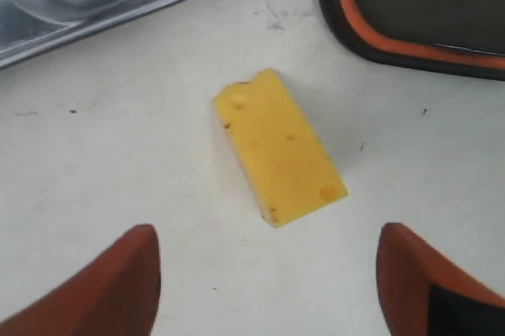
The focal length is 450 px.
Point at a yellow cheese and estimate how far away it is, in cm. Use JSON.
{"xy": [294, 178], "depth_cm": 18.3}
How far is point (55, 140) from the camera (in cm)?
19.4
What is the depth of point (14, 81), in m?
0.18
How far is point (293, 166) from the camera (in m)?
0.18
